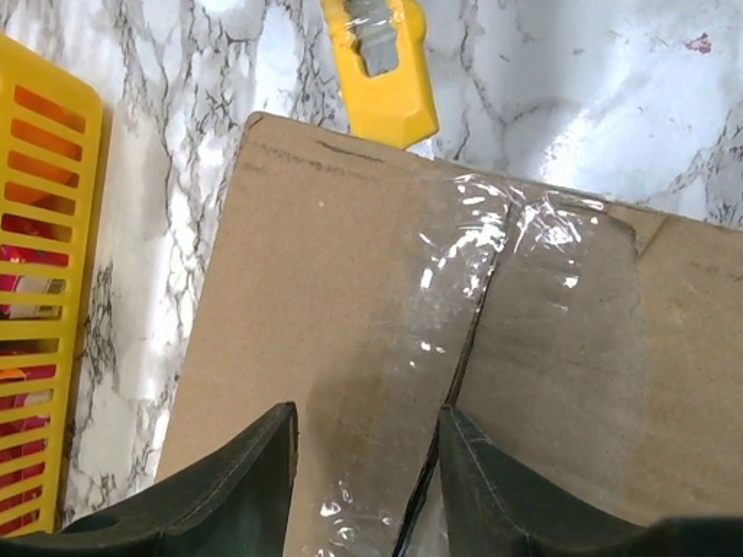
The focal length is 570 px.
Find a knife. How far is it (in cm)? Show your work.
Position in the image: (378, 52)
Edge pixels: (340, 73), (425, 63)
Span in the image = sqrt((425 - 340)^2 + (73 - 63)^2) = 86 px
True span ≈ 2.1 cm
Depth = focal length * true span / span in the image = 570 * 2.1 / 86 = 13.9 cm
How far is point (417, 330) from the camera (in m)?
0.149
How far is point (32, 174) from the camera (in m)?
0.272
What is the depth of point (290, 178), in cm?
15.4
